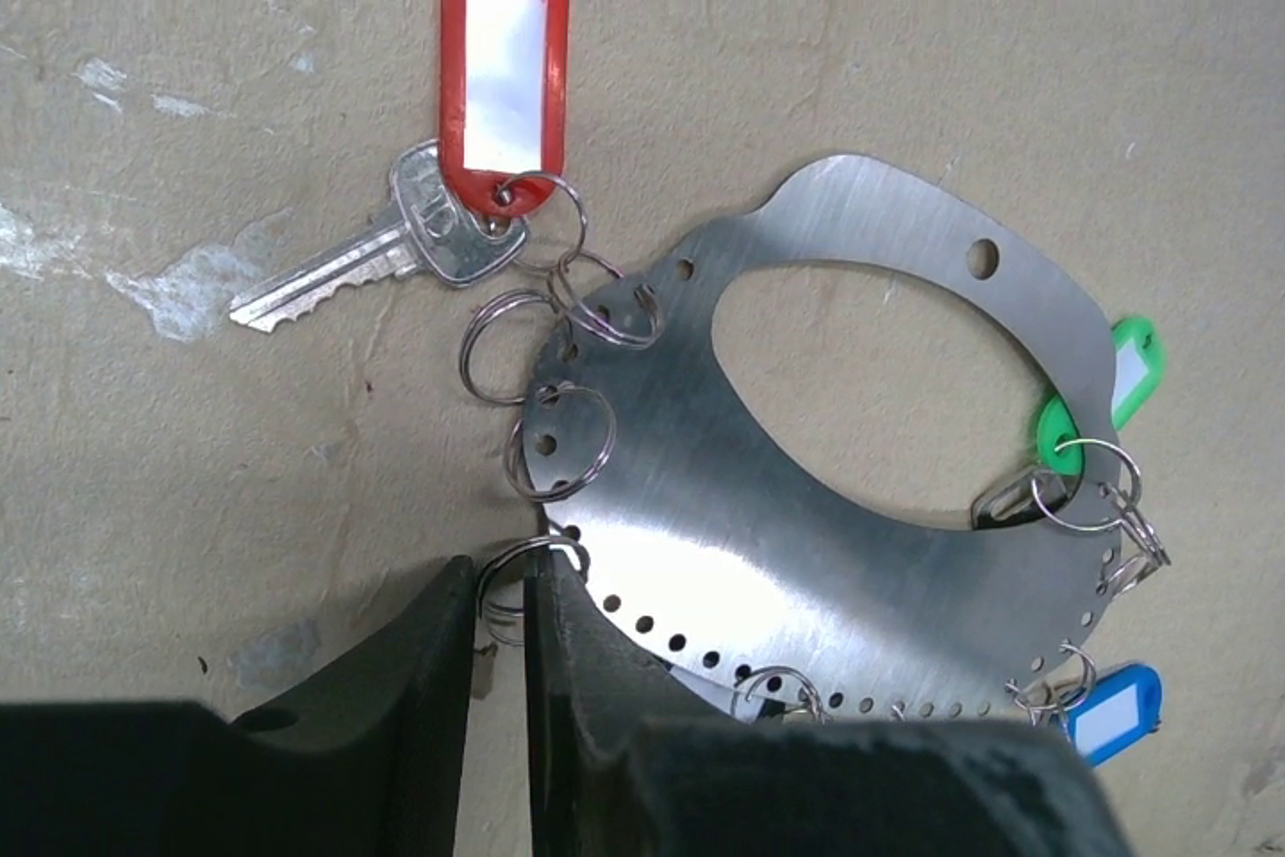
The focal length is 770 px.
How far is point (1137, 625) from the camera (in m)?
0.224
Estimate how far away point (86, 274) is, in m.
0.120
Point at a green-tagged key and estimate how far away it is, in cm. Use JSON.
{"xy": [1141, 352], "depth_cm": 19.6}
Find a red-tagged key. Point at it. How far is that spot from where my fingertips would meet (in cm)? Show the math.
Where the fingertips would meet: at (509, 561), depth ≈ 14.8 cm
Red-tagged key: at (479, 45), depth ≈ 12.9 cm
Forward = object depth - fingertip depth = 12.9 - 14.8 = -1.9 cm
Right of the fingertips ≈ -0.4 cm
Down from the fingertips ≈ -9.0 cm
Distance = √(forward² + right² + down²) = √((-1.9)² + (-0.4)² + (-9.0)²) = 9.2 cm
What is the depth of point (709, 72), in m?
0.146
